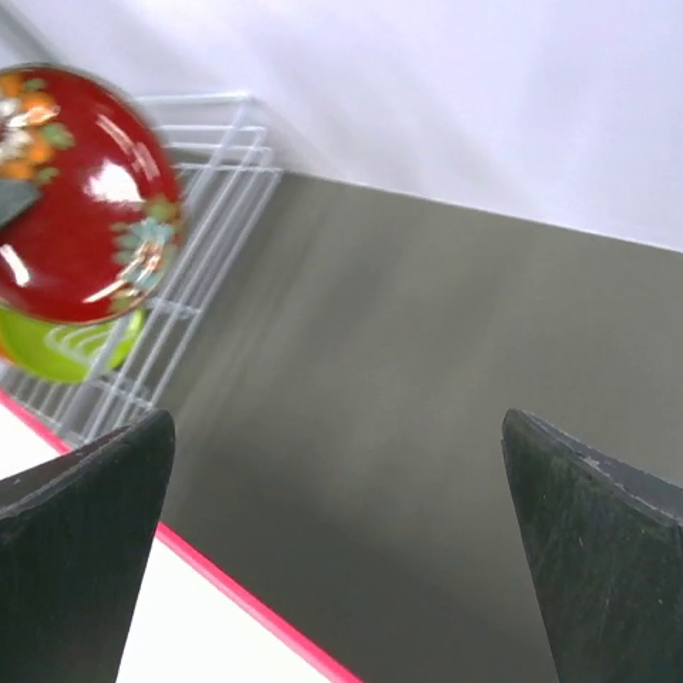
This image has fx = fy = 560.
(1) How far apart sideways are the gripper tips and the red plate seen at [60, 192], and in what direction? Give it in mm. No need to be exact.
Solution: left: 179
(2) Along the tool's pointing axis, how far past the tip is the red plate seen at [60, 192]? Give it in mm. No need to be exact. Digits only.
Solution: 218
